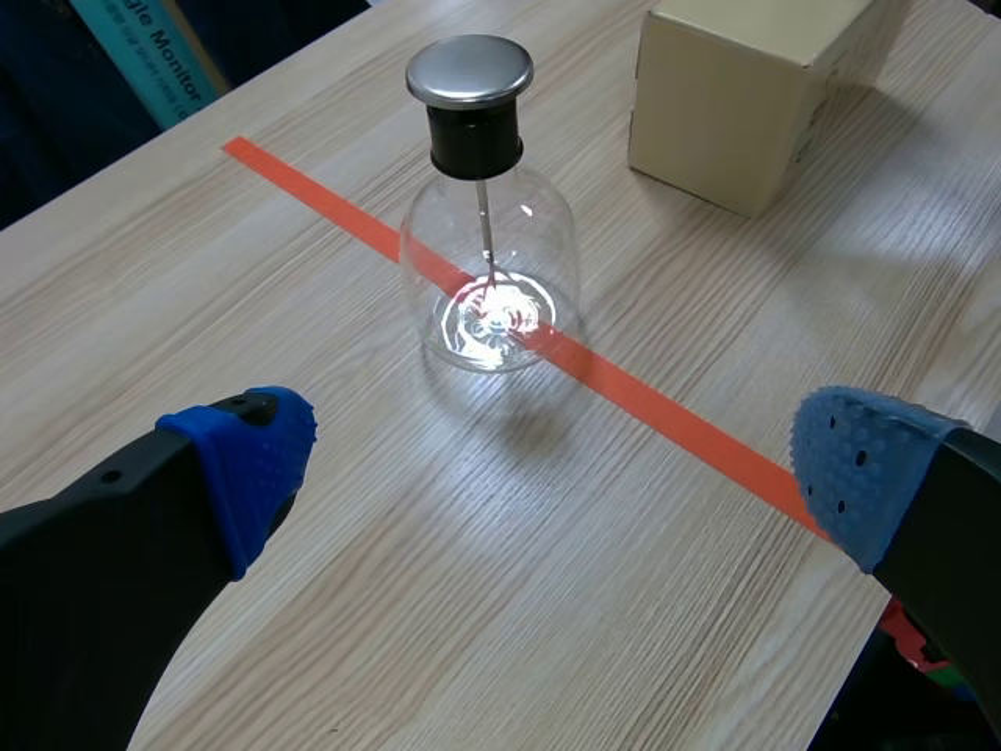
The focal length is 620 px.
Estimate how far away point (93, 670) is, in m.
0.068
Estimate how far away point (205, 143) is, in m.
0.490
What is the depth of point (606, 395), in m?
0.326
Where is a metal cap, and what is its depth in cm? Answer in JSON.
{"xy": [474, 71], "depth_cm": 23.1}
